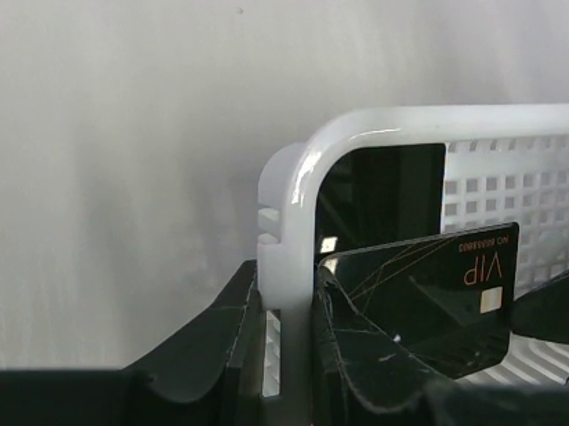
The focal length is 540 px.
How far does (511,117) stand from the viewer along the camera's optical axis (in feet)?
0.463

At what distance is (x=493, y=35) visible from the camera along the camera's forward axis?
262mm

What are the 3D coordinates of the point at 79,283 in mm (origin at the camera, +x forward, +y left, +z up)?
(159, 61, -21)

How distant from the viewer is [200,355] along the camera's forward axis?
0.276 ft

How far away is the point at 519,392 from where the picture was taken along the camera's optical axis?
0.033 metres

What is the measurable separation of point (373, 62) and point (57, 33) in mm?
123

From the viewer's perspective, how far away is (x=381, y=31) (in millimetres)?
230

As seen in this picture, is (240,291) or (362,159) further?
(362,159)

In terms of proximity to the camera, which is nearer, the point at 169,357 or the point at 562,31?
the point at 169,357

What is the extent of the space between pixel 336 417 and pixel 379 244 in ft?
0.338

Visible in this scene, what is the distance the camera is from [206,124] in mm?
186

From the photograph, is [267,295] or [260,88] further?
[260,88]

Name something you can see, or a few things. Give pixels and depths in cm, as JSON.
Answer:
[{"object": "white basket", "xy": [482, 120], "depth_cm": 13.7}]

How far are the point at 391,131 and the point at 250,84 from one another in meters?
0.087

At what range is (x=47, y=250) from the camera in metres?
0.157

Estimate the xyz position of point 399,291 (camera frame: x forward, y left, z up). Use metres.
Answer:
(0.170, -0.036, -0.025)

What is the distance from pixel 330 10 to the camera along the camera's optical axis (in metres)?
0.220

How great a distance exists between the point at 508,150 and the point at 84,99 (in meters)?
0.142
